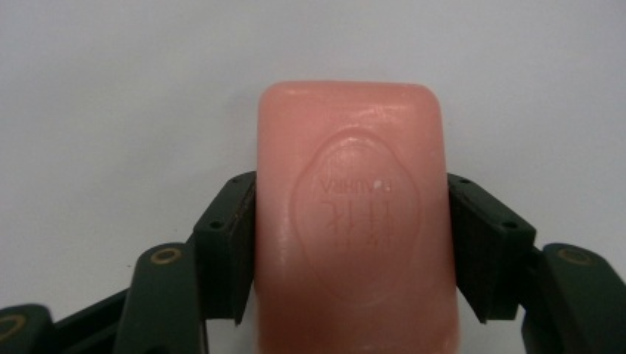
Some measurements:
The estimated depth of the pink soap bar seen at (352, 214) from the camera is 78 millimetres.
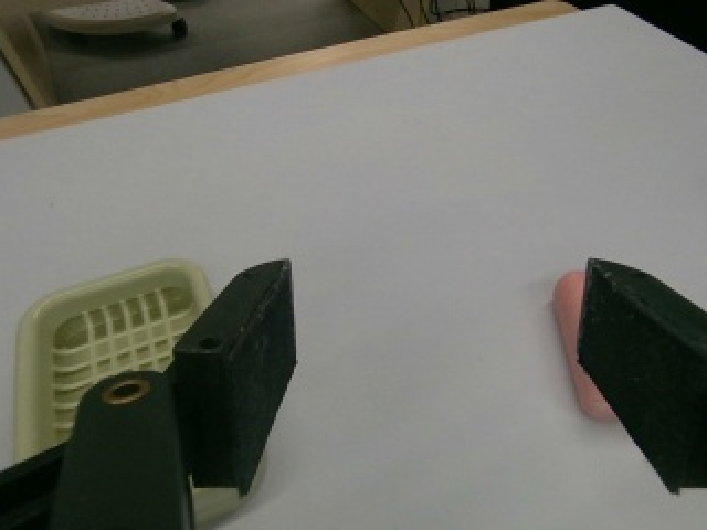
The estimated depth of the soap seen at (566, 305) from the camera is 242 millimetres.
